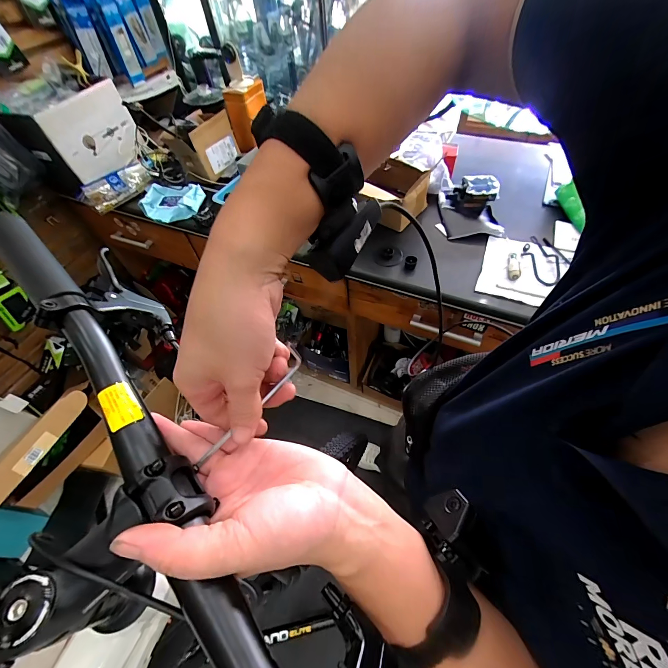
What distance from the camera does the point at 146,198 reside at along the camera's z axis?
3.114 ft

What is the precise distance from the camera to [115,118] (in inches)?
42.79

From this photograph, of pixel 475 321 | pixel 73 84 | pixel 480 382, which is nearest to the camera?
pixel 480 382

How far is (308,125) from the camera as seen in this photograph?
0.184 meters

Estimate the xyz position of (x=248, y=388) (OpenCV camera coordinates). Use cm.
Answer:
(-5.4, 3.4, 19.9)

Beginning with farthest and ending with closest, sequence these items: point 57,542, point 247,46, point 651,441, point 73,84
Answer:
point 247,46, point 57,542, point 73,84, point 651,441

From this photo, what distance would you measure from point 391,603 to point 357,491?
0.066m

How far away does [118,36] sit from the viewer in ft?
3.659

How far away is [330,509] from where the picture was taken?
192mm

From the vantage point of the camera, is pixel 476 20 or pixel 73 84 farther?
pixel 73 84

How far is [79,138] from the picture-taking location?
101.2 centimetres

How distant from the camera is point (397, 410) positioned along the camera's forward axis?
4.829 feet

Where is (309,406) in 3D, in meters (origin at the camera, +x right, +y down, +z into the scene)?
(-0.119, 0.346, 1.518)

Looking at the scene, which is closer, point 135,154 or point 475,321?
point 475,321

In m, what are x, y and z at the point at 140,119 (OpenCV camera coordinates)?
(-0.698, -0.772, 1.142)

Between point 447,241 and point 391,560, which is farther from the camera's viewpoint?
point 447,241

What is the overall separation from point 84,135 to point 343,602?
1409 mm

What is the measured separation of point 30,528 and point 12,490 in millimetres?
320

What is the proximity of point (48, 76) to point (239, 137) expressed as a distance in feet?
2.216

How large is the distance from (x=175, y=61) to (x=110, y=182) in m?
0.821

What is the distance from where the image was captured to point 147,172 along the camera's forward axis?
3.544ft

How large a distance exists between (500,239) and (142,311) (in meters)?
0.861

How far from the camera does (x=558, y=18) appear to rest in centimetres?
18.9
